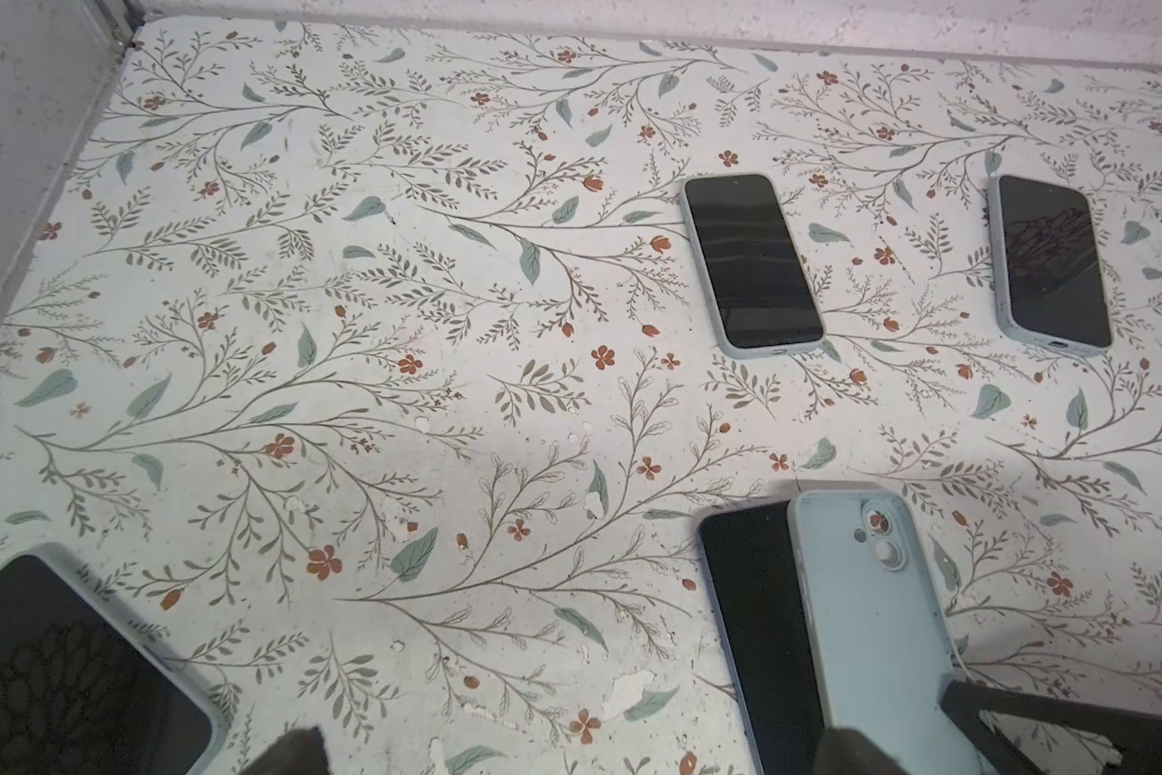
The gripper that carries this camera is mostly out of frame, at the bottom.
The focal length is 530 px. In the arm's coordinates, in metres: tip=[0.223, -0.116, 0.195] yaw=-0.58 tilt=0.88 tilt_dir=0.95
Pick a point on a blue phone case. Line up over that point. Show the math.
Blue phone case: pixel (883, 643)
Where the gripper would land: (545, 726)
Offset right in the picture ≈ 0.183 m
Offset up in the picture ≈ 0.037 m
Picture right, in the arm's axes = (cos(yaw), sin(yaw)) = (cos(-0.58), sin(-0.58)) = (0.836, -0.548)
Picture up, in the arm's axes = (-sin(yaw), cos(yaw)) = (0.548, 0.836)
Move = offset right × picture right + offset up × picture up = 0.183 × (0.836, -0.548) + 0.037 × (0.548, 0.836) = (0.173, -0.069) m
Target = tip + move = (0.223, -0.116) + (0.173, -0.069) = (0.396, -0.185) m
Distance to move = √(0.173² + (-0.069)²) = 0.186 m
Lined up before moving (within 0.02 m)? 0.186 ≥ 0.02, so no
